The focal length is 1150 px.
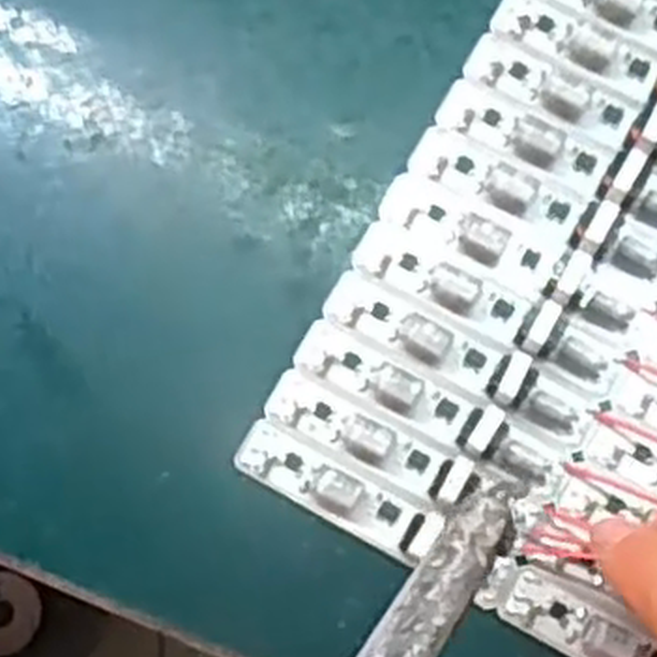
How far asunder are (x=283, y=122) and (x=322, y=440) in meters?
0.09

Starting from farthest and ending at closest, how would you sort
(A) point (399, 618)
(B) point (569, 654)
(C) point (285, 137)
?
(C) point (285, 137)
(B) point (569, 654)
(A) point (399, 618)

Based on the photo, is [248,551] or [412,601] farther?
[248,551]

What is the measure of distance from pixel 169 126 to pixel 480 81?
3.26 inches

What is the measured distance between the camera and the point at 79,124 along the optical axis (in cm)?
31.2

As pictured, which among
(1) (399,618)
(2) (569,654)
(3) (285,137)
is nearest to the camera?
(1) (399,618)

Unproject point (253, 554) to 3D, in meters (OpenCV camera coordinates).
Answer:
(-0.019, 0.057, 0.288)

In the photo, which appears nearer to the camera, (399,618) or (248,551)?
(399,618)

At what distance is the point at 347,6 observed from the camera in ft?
1.05

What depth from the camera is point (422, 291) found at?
0.30 meters

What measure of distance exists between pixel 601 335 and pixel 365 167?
0.247 feet

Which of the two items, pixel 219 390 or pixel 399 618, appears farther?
pixel 219 390

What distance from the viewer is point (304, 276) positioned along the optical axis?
0.30 metres

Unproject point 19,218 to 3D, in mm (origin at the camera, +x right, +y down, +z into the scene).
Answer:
(-81, -28, 308)

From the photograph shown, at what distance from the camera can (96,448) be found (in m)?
0.29

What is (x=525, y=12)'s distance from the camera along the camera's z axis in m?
0.32

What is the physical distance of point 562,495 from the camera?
0.29 m

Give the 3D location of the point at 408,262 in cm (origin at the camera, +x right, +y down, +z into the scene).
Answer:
(2.1, -1.6, 30.2)

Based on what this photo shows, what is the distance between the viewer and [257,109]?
0.31 metres

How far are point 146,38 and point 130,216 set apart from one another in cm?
4.9

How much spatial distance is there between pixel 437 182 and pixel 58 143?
0.328ft

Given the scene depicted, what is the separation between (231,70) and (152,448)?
10.2cm

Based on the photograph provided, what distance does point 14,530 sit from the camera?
11.43 inches
